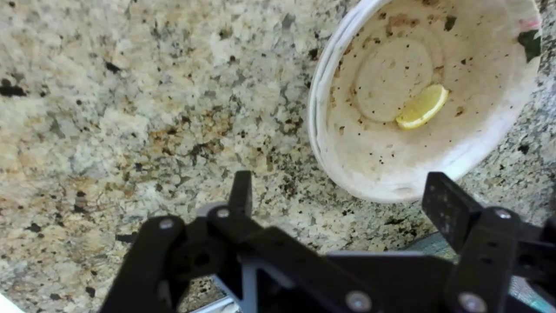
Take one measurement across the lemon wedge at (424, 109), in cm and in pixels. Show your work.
Real size ≈ 2.7 cm
Edges: (414, 97), (431, 118)
Size in pixels = √((431 - 414)² + (118 - 97)²) = 27 px
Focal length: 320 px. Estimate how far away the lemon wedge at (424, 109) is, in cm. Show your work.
Depth = focal length · real size / size in pixels = 320 · 2.7 / 27 = 32.0 cm
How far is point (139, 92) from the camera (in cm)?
27.5
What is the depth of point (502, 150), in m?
0.412
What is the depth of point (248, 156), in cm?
33.0
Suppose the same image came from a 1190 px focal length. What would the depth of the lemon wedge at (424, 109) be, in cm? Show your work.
Depth = focal length · real size / size in pixels = 1190 · 2.7 / 27 = 119.0 cm
